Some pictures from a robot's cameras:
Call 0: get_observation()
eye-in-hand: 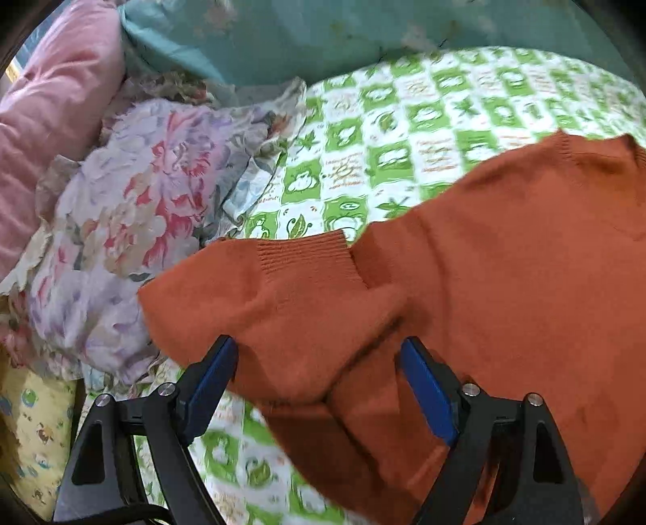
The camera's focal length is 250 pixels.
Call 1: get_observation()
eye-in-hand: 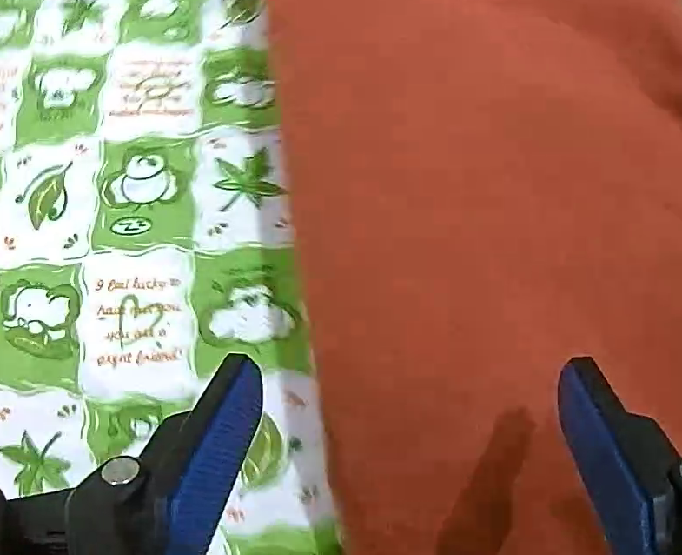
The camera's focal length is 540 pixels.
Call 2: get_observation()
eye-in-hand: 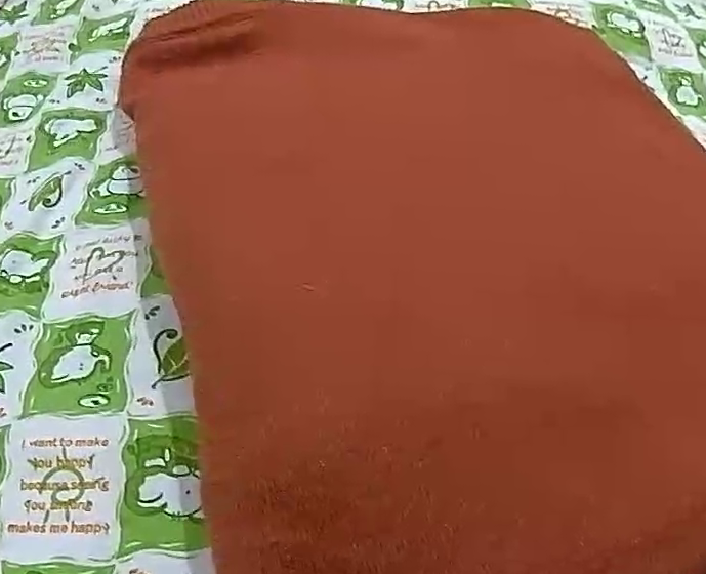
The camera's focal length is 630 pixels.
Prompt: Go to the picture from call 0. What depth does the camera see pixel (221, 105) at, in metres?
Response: 0.248

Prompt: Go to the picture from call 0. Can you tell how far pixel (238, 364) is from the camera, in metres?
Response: 0.112

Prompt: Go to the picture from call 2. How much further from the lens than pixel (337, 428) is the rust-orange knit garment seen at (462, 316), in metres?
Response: 0.024

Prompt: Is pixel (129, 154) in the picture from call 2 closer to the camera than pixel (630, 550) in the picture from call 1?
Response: No

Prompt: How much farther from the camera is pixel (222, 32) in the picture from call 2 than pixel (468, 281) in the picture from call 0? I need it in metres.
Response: 0.172

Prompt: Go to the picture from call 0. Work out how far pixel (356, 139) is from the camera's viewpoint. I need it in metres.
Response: 0.202

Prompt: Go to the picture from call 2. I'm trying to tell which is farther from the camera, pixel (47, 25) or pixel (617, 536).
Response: pixel (47, 25)

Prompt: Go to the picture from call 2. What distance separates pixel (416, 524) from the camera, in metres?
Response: 0.135

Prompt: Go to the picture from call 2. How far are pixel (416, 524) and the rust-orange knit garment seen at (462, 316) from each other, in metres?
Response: 0.060

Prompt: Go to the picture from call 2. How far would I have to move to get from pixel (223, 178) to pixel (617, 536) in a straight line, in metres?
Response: 0.164

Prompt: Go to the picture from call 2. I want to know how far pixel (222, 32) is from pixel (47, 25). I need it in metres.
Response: 0.155

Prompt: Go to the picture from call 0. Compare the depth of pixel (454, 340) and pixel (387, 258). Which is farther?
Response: pixel (387, 258)

